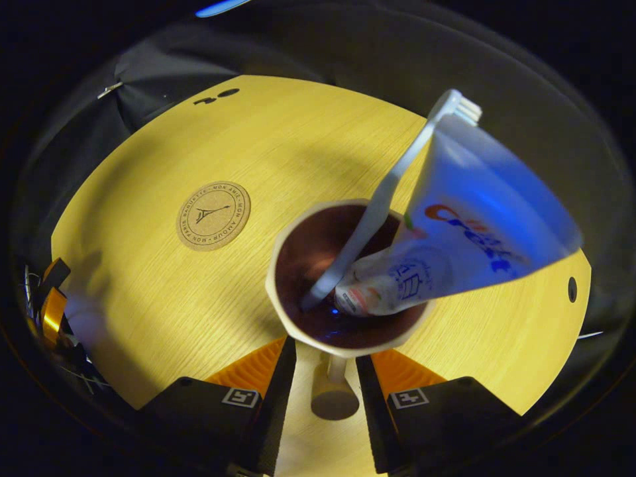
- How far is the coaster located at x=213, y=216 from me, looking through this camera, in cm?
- 20.7 centimetres.
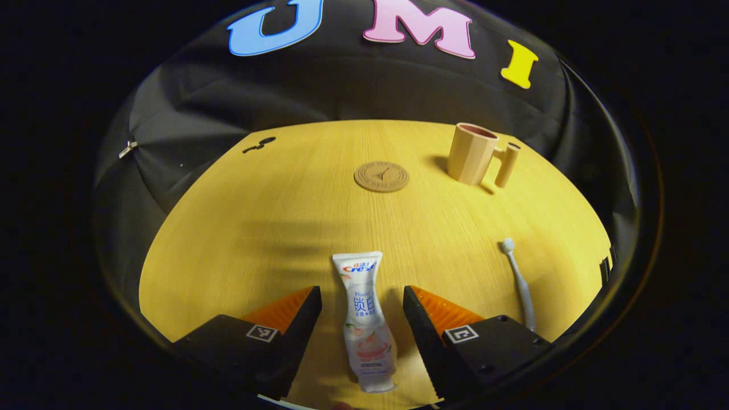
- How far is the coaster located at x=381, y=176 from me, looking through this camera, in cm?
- 30.0 centimetres.
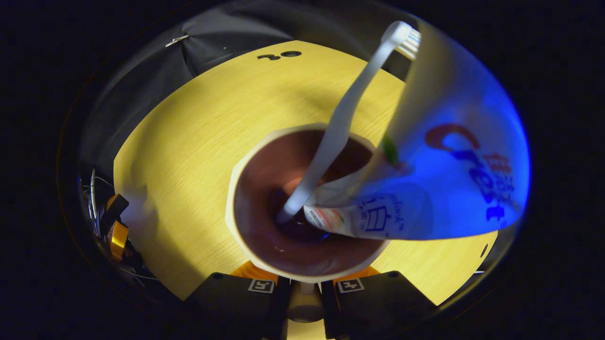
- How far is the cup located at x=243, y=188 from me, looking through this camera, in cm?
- 7.4 centimetres.
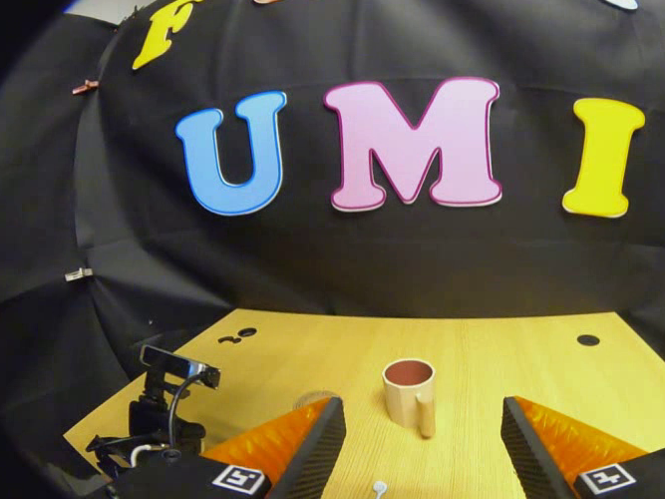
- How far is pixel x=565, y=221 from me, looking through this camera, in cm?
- 53.2 centimetres.
